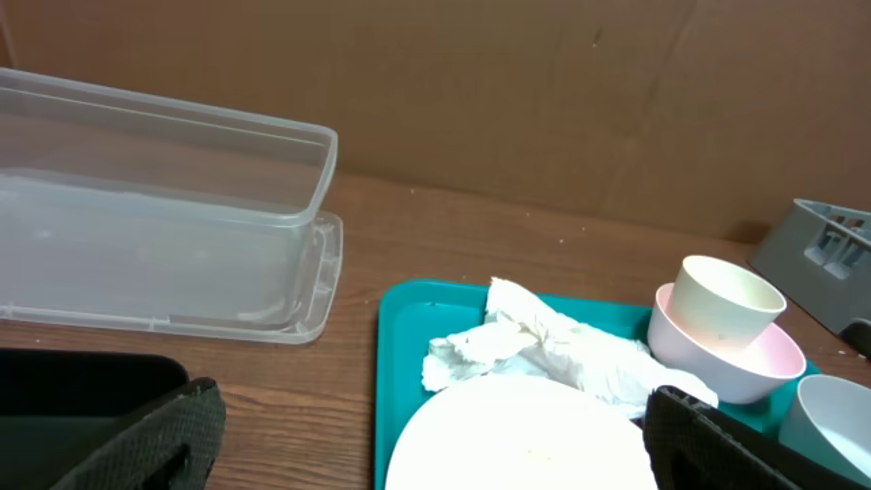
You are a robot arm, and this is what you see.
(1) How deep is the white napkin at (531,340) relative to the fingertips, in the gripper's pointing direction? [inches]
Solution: Approximately 7.9 inches
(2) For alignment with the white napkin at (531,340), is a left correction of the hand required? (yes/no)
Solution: No
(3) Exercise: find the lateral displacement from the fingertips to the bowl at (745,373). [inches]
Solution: Right: 9.1 inches
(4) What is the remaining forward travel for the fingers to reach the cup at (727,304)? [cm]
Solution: Approximately 20.7 centimetres
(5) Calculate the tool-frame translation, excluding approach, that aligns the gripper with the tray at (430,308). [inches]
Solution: Left: 0.2 inches; down: 5.8 inches
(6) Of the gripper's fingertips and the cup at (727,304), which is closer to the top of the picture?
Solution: The cup at (727,304)
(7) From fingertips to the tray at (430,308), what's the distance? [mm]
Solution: Approximately 294 millimetres
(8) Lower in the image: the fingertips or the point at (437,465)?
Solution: The point at (437,465)
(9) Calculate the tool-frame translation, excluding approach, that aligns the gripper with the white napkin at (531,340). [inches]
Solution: Right: 2.8 inches; down: 5.6 inches
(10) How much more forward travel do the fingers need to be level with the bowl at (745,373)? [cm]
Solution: Approximately 18.1 centimetres
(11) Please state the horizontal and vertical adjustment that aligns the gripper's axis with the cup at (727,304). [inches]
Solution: Right: 8.6 inches; down: 4.4 inches
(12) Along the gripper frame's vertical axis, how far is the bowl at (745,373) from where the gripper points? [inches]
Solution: Down: 6.2 inches
